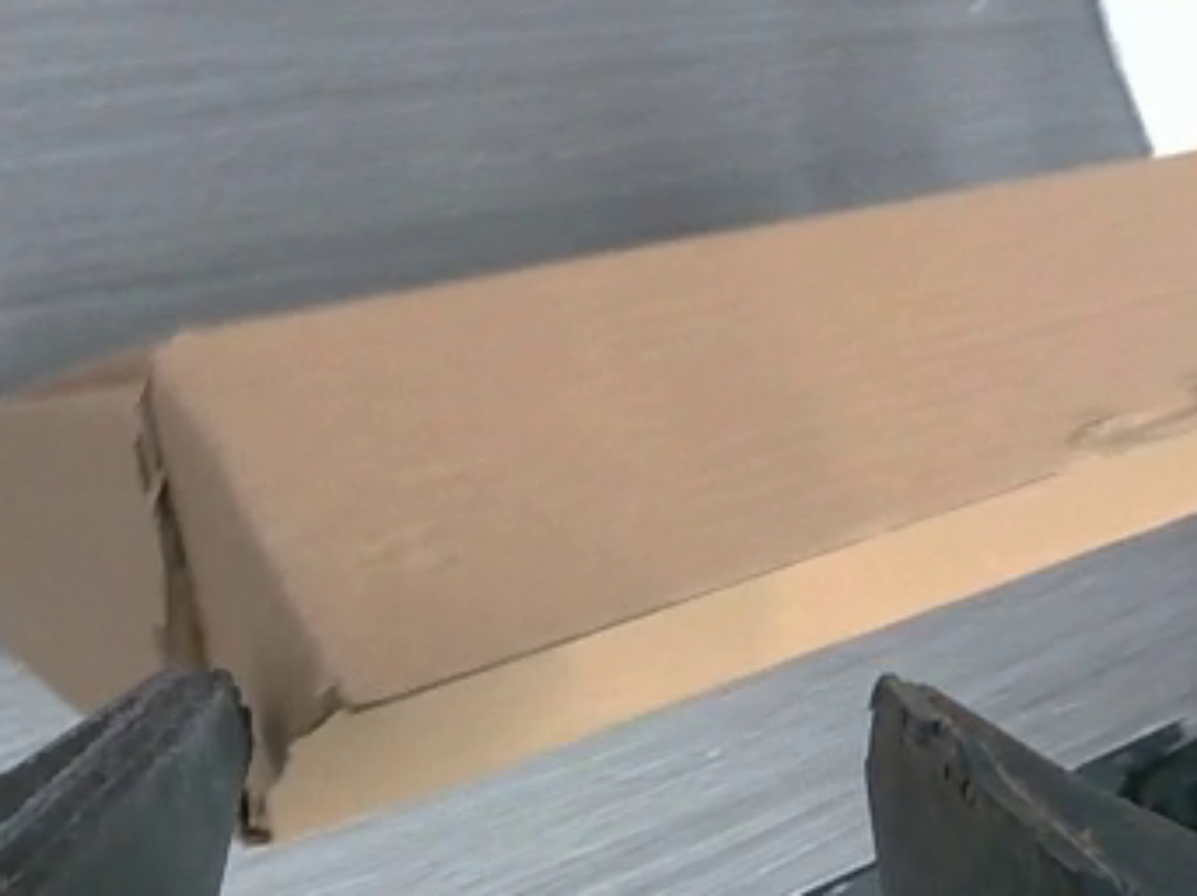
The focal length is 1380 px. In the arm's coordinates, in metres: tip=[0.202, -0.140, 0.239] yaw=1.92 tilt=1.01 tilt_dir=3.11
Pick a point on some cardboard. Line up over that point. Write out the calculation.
Cardboard: pixel (474, 519)
Going straight down, the gripper lands at: (490, 683)
Error right in the image ≈ 0.003 m
Error up in the image ≈ 0.019 m
Image right, in the arm's axes = (cos(yaw), sin(yaw)) = (cos(1.92), sin(1.92)) = (-0.342, 0.940)
Image up, in the arm's axes = (-sin(yaw), cos(yaw)) = (-0.940, -0.342)
Move = error right · image right + error up · image up = 0.003 · (-0.342, 0.940) + 0.019 · (-0.940, -0.342) = (-0.019, -0.004) m
New position = tip + move = (0.202, -0.140) + (-0.019, -0.004) = (0.183, -0.144) m
Distance to move = √((-0.019)² + (-0.004)²) = 0.019 m
Already lined up (within 0.02 m)? 0.019 < 0.02, so yes
